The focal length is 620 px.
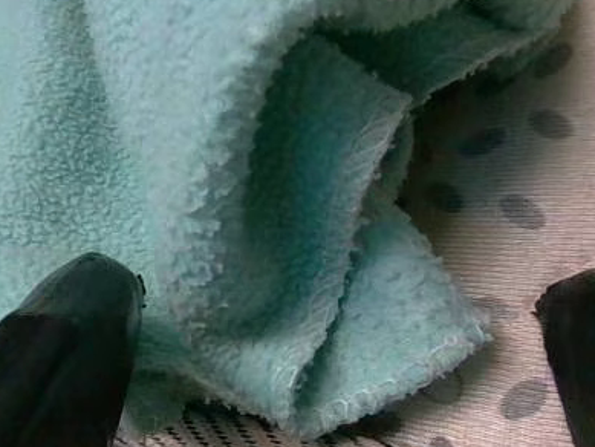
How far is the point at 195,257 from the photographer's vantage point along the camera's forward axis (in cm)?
7.7

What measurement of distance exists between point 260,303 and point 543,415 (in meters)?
0.047

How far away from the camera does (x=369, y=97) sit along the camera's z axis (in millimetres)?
80

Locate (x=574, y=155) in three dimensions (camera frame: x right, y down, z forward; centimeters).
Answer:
(4.7, -1.2, 10.7)

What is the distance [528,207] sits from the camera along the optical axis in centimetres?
10.6

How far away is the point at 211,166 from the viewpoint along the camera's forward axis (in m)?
0.071

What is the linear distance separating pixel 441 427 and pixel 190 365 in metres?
0.042

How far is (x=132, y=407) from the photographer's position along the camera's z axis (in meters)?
0.109

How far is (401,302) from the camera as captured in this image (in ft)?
0.300

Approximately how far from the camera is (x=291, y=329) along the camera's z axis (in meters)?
0.090

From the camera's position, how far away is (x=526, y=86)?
0.376 feet

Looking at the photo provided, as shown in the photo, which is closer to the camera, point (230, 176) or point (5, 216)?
point (230, 176)

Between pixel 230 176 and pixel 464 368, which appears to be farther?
pixel 464 368

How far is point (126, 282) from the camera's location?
8.1 cm

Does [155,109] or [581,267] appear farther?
[581,267]

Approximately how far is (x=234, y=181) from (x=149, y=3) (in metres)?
0.030

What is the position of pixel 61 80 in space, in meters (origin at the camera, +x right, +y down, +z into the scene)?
(-0.044, -0.027, 0.116)

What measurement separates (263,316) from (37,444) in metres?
0.037

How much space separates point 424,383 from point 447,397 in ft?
0.034

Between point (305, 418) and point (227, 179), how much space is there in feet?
0.140

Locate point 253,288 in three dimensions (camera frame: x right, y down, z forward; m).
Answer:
(-0.006, 0.009, 0.085)
